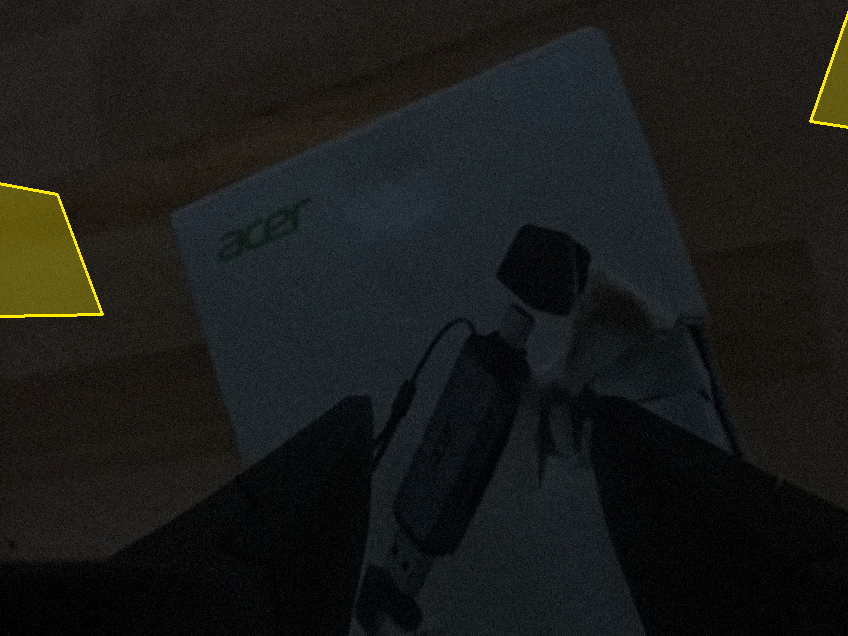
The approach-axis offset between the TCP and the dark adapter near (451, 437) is 14 mm.
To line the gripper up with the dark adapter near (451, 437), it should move 5 mm left and 11 mm down.
